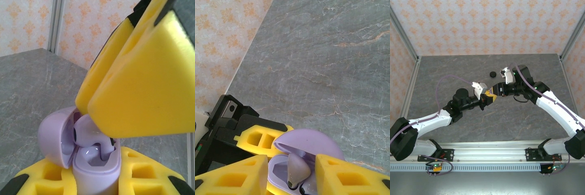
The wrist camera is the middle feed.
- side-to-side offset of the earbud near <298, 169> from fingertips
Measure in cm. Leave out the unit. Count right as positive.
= 0.4
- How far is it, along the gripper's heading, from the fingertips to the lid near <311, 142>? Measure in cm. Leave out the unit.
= 0.6
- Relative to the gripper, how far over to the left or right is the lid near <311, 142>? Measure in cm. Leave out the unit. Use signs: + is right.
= 1.1
